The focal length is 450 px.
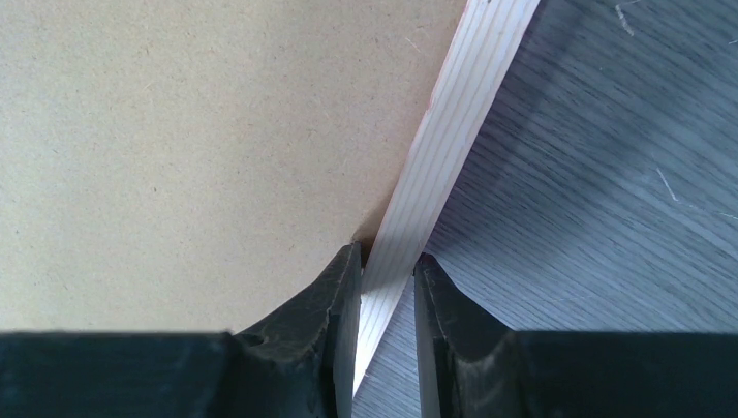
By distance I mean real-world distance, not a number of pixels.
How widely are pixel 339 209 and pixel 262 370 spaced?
114 millimetres

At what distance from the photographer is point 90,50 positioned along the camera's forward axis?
15.8cm

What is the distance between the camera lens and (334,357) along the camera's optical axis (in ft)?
0.259

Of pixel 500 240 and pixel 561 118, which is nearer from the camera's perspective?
pixel 561 118

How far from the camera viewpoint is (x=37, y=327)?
26.1 centimetres

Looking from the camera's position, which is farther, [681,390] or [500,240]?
[500,240]

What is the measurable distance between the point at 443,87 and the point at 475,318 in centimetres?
6.5

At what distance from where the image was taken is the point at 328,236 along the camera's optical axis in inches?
6.48

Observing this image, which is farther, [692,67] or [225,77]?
[225,77]

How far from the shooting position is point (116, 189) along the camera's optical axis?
187 mm

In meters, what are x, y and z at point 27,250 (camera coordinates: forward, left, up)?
(0.228, 0.167, -0.020)

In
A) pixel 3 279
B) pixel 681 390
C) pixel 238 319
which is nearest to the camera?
pixel 681 390

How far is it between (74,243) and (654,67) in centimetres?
23.9

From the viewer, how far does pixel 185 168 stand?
0.558 feet

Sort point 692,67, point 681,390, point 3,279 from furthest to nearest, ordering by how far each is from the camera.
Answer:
1. point 3,279
2. point 692,67
3. point 681,390

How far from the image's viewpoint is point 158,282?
20.8 centimetres

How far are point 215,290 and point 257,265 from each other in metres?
0.030

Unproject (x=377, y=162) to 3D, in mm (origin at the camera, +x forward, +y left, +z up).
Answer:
(144, -3, 15)

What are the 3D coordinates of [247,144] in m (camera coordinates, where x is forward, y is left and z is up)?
(0.156, 0.041, 0.022)

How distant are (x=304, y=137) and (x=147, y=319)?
5.49 inches

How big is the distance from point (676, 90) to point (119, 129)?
0.182 meters

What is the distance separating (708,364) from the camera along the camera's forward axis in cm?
3.1

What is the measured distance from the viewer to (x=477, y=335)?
0.077 meters
